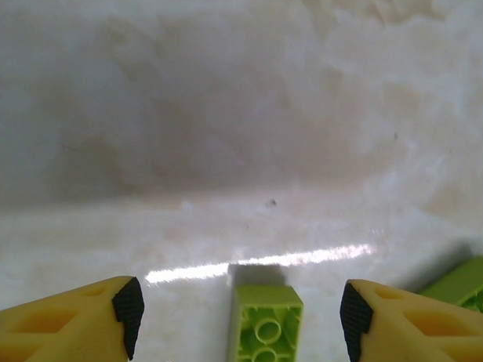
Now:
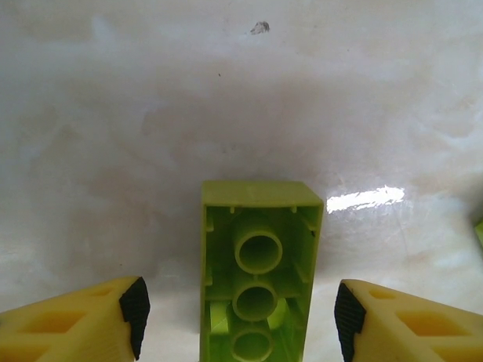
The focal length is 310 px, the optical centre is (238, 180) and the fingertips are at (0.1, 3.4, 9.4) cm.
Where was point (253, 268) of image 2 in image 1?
[264, 339]
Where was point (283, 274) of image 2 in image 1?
[280, 341]
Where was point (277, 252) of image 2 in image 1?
[278, 331]
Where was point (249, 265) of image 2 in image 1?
[262, 337]
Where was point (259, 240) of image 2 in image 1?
[268, 324]
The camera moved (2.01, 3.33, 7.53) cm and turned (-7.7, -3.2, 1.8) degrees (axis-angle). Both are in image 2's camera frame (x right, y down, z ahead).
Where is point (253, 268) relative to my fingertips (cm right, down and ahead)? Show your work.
Same point in image 1: (264, 339)
Lens distortion: small
Without the rotation = (264, 339) rotated by (7.7, 3.2, -1.8) degrees = (284, 289)
Shift in x = 284 − 253 = 31 px
Pixels from centre = 284 − 238 = 46 px
Depth = (focal length × move right − pixels from centre × move ahead) / shift = (310 × 2.01 − 46 × 7.53) / 31 = (623.1 − 346.38) / 31 = 276.72 / 31 = 8.9 cm
Right of the camera = (x − centre x) × depth / focal length = (253 − 238) × 8.9 / 310 = 0.4 cm
Down from the camera = (y − centre y) × depth / focal length = (268 − 180) × 8.9 / 310 = 2.5 cm
From the fingertips = (right, down, depth) − fingertips = (0.4, 2.5, 8.9) − (0.1, 3.4, 9.4) = (0.3, -0.9, -0.5) cm
Is that point where the fingertips would close? yes
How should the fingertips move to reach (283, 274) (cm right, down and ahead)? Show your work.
Same point in image 1: (280, 341)
Lens distortion: small, but the point shifts too little to triangulate reliably
Depth by eye ≈ 9.9 cm
Right of the camera = (x − centre x) × depth / focal length = (283 − 238) × 9.9 / 310 = 1.4 cm
Down from the camera = (y − centre y) × depth / focal length = (274 − 180) × 9.9 / 310 = 3.0 cm
From the fingertips = (right, down, depth) − fingertips = (1.4, 3.0, 9.9) − (0.1, 3.4, 9.4) = (1.3, -0.4, 0.5) cm
Is that point where the fingertips would close? maybe
